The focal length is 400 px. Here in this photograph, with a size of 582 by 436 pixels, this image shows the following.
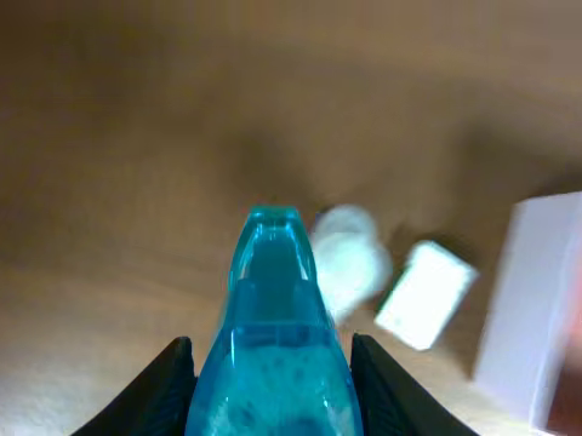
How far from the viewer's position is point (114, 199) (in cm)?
38.3

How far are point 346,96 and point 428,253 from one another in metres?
0.174

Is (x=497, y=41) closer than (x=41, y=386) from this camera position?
No

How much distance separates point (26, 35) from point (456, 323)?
520 millimetres

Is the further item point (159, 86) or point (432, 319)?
point (159, 86)

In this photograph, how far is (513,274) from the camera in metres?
0.381

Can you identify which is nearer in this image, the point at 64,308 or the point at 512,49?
the point at 64,308

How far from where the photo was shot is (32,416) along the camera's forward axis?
1.208ft

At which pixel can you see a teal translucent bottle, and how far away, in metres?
(274,327), 0.078 metres

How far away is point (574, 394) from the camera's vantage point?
38.6 cm

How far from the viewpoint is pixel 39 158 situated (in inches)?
15.06

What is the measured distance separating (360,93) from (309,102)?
52 mm

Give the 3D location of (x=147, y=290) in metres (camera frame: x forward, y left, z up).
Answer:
(0.379, 0.140, -0.070)

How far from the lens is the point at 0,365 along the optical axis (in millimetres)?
370

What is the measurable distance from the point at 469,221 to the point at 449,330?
10.9 cm

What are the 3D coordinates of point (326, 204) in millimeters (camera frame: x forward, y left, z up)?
(391, -35, 14)

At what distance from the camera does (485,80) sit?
40.4 centimetres

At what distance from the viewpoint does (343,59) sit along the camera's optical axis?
0.400 meters
